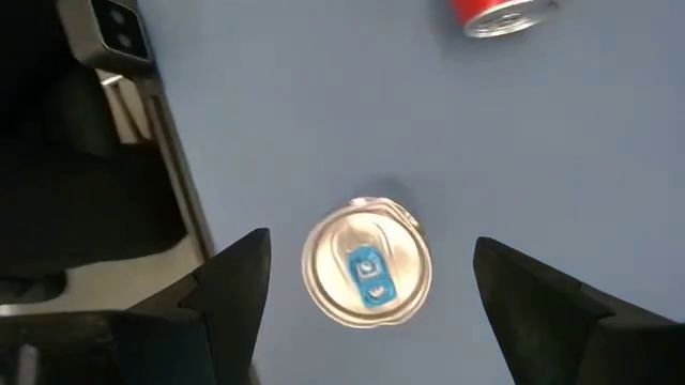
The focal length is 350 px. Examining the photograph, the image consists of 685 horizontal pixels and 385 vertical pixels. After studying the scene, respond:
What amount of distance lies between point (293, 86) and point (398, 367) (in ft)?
0.83

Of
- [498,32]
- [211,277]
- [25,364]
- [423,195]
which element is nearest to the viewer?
[25,364]

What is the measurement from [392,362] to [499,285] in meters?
0.24

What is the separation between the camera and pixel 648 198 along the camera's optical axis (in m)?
0.24

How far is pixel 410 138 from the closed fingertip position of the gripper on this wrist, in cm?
17.7

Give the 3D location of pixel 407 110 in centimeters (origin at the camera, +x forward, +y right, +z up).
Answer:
(26.7, 4.8, 6.5)

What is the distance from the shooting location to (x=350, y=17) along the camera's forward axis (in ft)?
0.87

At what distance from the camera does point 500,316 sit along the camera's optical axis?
0.09m

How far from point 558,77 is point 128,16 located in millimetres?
332

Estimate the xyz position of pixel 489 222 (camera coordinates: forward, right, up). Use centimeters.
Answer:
(26.8, 11.2, -2.2)

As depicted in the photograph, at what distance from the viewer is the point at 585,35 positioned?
0.24m

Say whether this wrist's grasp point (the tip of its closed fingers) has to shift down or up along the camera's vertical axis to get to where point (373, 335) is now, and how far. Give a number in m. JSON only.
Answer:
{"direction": "down", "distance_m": 0.103}

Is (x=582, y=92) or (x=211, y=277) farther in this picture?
(x=582, y=92)

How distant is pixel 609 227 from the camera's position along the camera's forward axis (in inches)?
9.92

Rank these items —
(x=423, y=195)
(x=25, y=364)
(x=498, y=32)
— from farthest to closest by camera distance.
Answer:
(x=423, y=195) > (x=498, y=32) > (x=25, y=364)

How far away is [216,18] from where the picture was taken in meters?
0.29

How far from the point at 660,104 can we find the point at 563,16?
90 mm

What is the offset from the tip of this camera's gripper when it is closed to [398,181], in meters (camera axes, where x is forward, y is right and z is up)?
(0.168, 0.032, 0.029)

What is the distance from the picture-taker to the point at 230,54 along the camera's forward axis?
28.8 centimetres

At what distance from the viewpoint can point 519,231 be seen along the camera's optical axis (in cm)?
26.4

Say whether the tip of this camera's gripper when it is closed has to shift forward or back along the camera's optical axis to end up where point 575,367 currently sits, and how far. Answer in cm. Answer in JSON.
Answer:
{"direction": "back", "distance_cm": 4.2}

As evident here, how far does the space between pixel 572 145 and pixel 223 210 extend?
0.936 feet

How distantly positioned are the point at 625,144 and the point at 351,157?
19.7 cm

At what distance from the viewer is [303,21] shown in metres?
0.27

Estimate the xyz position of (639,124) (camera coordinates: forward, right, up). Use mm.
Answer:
(239, 205, 49)

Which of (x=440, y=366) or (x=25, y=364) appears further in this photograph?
(x=440, y=366)

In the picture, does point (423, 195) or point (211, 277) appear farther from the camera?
point (423, 195)
